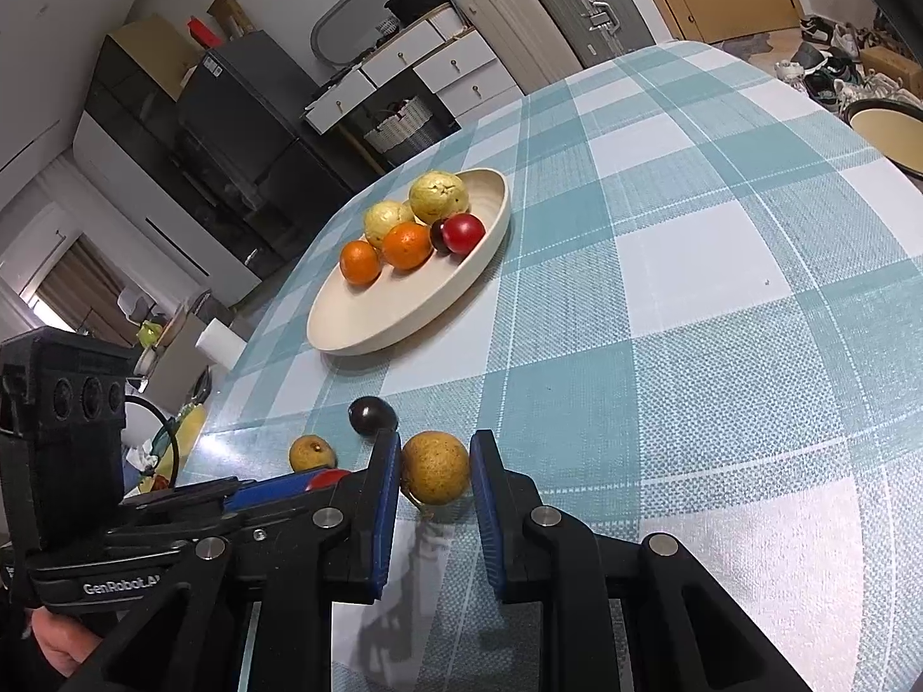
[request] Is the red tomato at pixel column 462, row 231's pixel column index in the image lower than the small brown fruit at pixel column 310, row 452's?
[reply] No.
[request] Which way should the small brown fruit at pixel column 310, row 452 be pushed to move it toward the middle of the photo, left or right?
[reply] Right.
